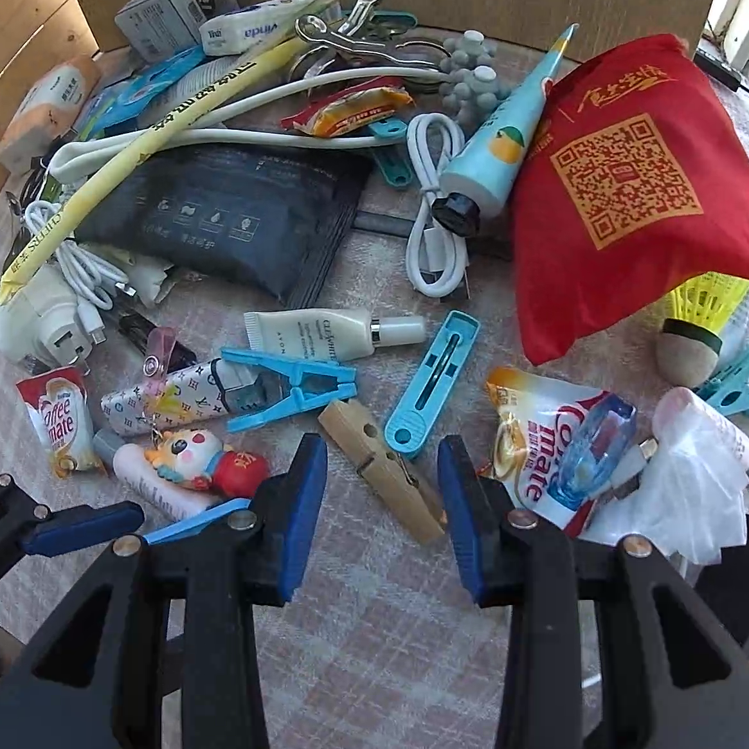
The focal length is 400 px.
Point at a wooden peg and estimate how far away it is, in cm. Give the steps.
Pixel: (380, 470)
Edge pixels: (367, 485), (401, 458)
Size in pixels = √((401 - 367)² + (485 - 458)²) = 43 px
True size ≈ 1.5 cm
Distance = focal length · true size / size in pixels = 400 · 1.5 / 43 = 14.0 cm
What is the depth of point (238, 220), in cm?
15.0
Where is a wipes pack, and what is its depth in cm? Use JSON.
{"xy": [239, 216], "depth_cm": 15.0}
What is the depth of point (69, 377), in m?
0.146
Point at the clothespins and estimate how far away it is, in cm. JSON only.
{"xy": [290, 386], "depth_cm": 13.8}
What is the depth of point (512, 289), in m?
0.147
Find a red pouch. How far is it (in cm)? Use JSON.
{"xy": [638, 197], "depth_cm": 8.4}
